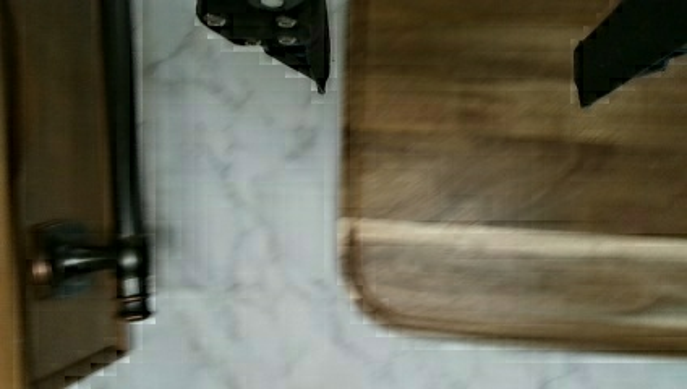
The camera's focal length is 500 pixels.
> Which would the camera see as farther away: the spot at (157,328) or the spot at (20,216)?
the spot at (157,328)
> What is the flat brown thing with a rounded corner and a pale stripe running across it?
It looks like a wooden cutting board.
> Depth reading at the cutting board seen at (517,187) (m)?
0.382 m
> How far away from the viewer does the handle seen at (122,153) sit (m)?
0.336 m
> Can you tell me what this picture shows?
A slightly blurry view of a marbled white surface with a wooden board on the right, a wooden panel with a dark metal handle on the left, and two black gripper fingers at the top.
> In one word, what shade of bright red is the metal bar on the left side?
Black
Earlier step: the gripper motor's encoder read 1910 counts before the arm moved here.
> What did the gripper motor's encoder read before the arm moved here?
1910 counts
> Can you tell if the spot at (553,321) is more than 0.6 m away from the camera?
no
